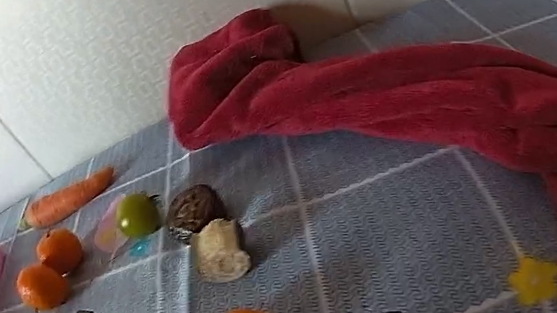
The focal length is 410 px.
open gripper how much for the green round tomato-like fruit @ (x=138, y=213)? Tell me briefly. To fit around the green round tomato-like fruit @ (x=138, y=213), the fingers should spread 3cm.
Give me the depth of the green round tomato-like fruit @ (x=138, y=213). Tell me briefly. The camera sees the green round tomato-like fruit @ (x=138, y=213) at a depth of 29cm.
